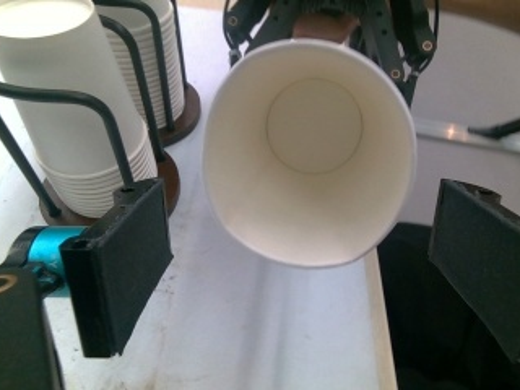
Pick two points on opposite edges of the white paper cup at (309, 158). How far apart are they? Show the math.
Physical size ≈ 7.5 cm
Edge pixels: (309, 41), (309, 265)
Apparent size = 265 − 41 = 224 px
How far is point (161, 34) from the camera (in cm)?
26.6
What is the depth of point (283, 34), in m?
0.20
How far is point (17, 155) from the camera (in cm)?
21.4
